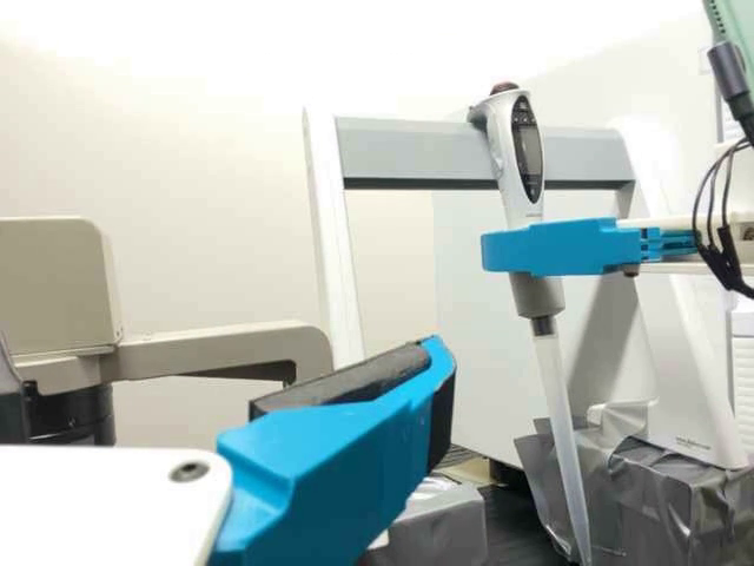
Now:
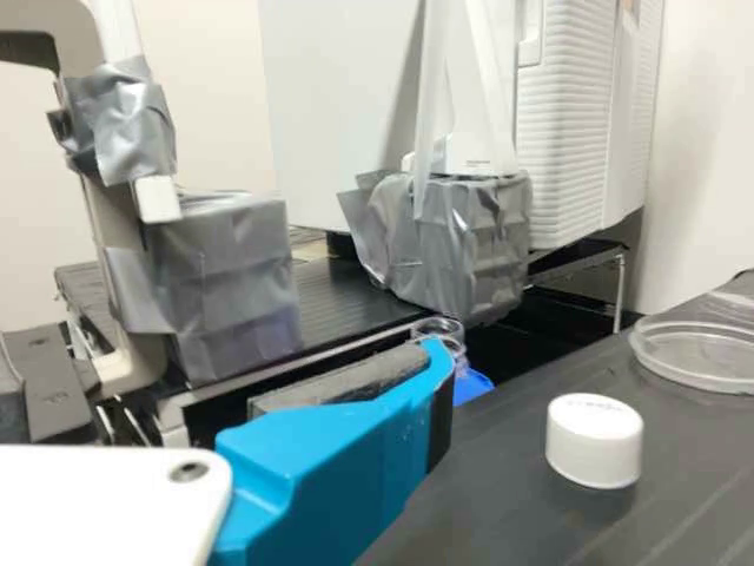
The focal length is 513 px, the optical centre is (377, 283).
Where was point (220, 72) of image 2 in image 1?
[385, 272]
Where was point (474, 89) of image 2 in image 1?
[683, 363]
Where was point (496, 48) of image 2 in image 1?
[704, 317]
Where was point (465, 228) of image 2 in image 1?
[689, 533]
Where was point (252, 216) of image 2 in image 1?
[449, 520]
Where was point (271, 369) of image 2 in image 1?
out of view
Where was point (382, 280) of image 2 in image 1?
[568, 550]
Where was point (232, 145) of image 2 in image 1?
[390, 335]
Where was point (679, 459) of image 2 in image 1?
out of view
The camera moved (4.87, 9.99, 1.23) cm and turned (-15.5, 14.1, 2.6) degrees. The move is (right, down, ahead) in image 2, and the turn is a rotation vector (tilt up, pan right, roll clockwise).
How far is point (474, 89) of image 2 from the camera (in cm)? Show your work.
In image 1: (683, 363)
Lens distortion: small
With the camera's turn undone = (683, 363) rotated by (15.5, -14.1, -2.6) degrees = (530, 212)
Shift in y = 212 - 89 = 123 px
Pixels from centre = 212 - 283 = -71 px
Depth = (focal length · move down - pixels from centre · move ahead) / shift = (513 · 9.99 - (-71) · 1.23) / 123 = (5124.87 - (-87.33)) / 123 = 5212.2 / 123 = 42.4 cm
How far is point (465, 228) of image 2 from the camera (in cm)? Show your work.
In image 1: (689, 533)
Lens distortion: small
With the camera's turn undone = (689, 533) rotated by (15.5, -14.1, -2.6) degrees = (525, 352)
Shift in y = 352 - 228 = 124 px
Pixels from centre = 352 - 283 = 69 px
Depth = (focal length · move down - pixels from centre · move ahead) / shift = (513 · 9.99 - 69 · 1.23) / 124 = (5124.87 - 84.87) / 124 = 5040 / 124 = 40.6 cm
